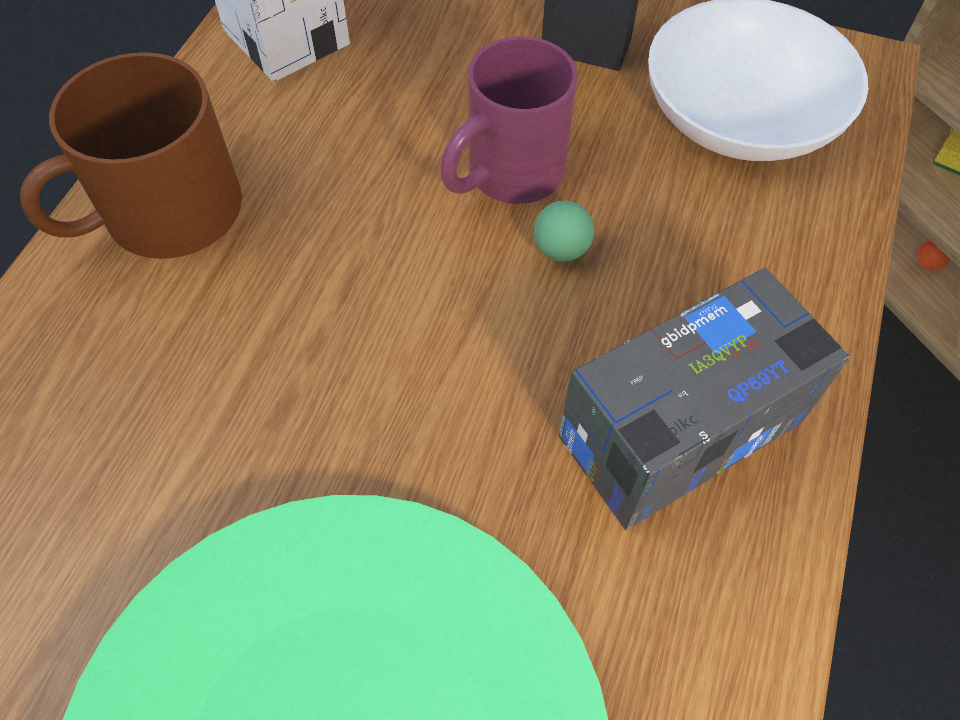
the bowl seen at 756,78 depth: 64.6 centimeters
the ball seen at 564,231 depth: 53.4 centimeters
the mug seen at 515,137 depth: 53.6 centimeters
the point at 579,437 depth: 46.9 centimeters
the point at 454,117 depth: 63.0 centimeters
